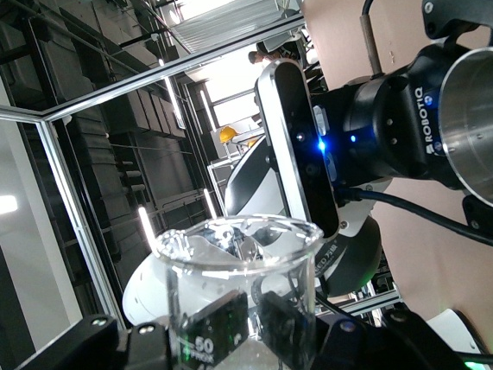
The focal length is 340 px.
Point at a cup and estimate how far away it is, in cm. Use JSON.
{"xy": [240, 271], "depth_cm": 9.4}
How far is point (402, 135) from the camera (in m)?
0.227
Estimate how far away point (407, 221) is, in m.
0.865
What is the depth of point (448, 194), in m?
0.569
